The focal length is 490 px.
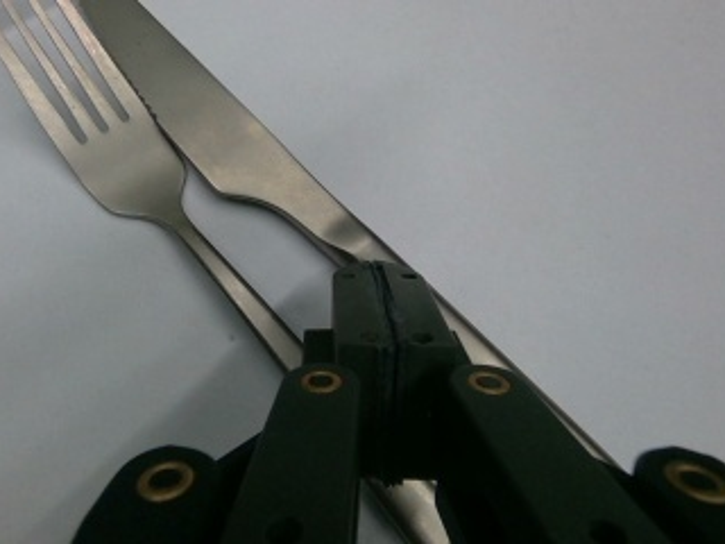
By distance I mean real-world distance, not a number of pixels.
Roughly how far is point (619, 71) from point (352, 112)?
0.093 metres

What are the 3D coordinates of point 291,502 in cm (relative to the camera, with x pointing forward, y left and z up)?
(4.8, 0.7, -2.3)

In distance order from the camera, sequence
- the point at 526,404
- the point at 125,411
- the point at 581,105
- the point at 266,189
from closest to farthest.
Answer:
the point at 526,404
the point at 125,411
the point at 266,189
the point at 581,105

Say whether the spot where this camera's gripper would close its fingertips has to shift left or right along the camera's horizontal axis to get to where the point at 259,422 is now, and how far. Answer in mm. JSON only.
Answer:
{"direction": "left", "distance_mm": 24}

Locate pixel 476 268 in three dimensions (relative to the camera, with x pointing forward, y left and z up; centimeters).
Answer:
(12.8, -2.9, 0.1)

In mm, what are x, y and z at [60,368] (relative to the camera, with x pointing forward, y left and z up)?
(100, 64, -20)

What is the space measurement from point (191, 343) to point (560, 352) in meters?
0.088

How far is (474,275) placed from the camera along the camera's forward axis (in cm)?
12.8

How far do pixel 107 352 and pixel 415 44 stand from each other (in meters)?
0.125

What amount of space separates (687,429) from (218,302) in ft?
0.381

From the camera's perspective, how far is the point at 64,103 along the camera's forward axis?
0.399ft

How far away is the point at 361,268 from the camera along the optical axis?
3.89 inches

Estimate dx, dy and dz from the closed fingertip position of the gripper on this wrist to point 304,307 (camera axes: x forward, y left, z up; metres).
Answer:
(0.000, 0.016, -0.001)

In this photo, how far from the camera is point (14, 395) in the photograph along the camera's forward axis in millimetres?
96

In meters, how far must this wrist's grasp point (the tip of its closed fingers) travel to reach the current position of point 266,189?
0.040

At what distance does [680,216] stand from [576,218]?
0.110 feet

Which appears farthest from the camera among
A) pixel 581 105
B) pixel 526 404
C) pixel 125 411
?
pixel 581 105

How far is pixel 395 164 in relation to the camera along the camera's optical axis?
136mm

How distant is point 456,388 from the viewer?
69 mm

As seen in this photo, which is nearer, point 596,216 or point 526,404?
point 526,404

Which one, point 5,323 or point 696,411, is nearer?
point 5,323

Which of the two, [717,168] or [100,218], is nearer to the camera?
[100,218]

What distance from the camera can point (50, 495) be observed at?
91mm

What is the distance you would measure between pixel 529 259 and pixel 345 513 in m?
0.100

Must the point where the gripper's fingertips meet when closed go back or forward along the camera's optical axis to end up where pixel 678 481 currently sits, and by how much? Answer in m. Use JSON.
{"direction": "back", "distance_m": 0.058}

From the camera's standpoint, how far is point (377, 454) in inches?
3.08

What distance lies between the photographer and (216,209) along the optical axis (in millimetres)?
121
